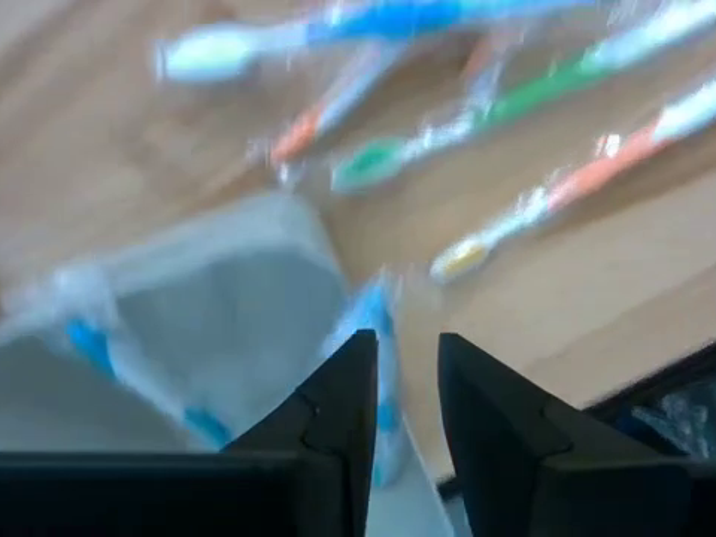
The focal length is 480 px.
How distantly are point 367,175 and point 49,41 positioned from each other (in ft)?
0.45

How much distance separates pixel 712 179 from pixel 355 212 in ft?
0.61

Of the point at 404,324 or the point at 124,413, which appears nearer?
the point at 124,413

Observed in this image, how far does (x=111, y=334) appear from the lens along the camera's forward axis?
0.15 m

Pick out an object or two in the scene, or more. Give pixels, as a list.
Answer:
- clear bin [148, 343]
- blurred blue brush [379, 322]

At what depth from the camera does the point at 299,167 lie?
0.22m

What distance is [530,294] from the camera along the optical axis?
0.873ft

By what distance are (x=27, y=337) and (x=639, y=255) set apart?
0.29m

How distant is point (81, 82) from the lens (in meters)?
0.20

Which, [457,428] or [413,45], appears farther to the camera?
[413,45]

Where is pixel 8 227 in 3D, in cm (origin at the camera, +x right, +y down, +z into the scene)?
(-16.1, -1.9, 22.1)

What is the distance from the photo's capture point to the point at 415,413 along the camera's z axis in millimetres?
299

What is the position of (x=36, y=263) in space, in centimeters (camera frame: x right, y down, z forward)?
(-15.4, -0.2, 23.0)

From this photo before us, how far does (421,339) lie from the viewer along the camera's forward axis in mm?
273

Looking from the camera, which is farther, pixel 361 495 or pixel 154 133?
pixel 154 133

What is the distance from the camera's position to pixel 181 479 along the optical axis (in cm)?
3.4

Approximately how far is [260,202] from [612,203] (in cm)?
17.8

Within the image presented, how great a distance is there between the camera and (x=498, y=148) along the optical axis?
0.745 ft
